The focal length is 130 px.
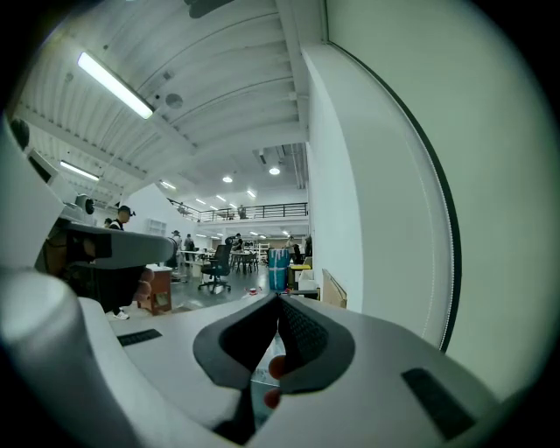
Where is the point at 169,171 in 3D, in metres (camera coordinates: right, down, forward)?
(-2.314, -1.135, 2.144)

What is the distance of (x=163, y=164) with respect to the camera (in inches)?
80.42

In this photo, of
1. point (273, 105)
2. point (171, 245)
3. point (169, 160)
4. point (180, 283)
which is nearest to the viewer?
point (171, 245)

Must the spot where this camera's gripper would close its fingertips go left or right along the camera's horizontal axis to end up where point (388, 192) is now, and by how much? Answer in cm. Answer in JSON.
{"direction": "right", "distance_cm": 21.7}

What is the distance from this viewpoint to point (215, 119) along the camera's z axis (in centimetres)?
149.5

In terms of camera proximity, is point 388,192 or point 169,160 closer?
point 388,192

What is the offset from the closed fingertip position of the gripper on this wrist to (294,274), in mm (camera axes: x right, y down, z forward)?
(292, 936, 2446)

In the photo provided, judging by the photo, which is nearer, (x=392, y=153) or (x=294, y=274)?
(x=392, y=153)

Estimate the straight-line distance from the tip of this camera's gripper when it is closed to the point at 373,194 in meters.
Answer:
0.239

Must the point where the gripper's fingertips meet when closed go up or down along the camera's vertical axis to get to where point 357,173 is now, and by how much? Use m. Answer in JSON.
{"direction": "up", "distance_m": 0.156}

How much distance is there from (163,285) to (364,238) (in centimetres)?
257.7

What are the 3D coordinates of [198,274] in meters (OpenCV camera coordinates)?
(-2.370, 1.414, 3.310)

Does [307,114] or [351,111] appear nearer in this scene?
[351,111]

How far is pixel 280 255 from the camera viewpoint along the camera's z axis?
290.8cm

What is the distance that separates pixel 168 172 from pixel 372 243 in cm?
343.1

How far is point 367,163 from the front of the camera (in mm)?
227

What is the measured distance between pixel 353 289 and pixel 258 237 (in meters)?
5.052

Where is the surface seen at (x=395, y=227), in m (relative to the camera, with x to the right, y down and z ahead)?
(0.208, 0.005, 0.194)

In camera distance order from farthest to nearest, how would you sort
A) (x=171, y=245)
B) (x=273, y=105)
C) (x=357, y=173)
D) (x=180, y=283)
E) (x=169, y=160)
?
(x=180, y=283) > (x=169, y=160) > (x=273, y=105) > (x=357, y=173) > (x=171, y=245)

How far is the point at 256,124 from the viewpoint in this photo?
66.53 inches

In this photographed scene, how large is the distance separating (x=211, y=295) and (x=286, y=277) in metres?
1.653

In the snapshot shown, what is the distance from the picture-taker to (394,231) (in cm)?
19.4

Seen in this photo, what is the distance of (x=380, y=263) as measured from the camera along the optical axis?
0.624ft

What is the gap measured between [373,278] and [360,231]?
8.6 centimetres

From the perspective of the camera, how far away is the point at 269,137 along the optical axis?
1733mm

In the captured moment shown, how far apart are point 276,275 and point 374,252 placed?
9.323ft

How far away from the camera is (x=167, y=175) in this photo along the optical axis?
7.437ft
